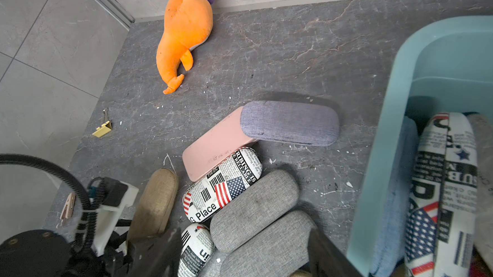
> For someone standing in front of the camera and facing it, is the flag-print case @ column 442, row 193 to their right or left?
left
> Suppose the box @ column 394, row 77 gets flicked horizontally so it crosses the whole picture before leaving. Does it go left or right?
left
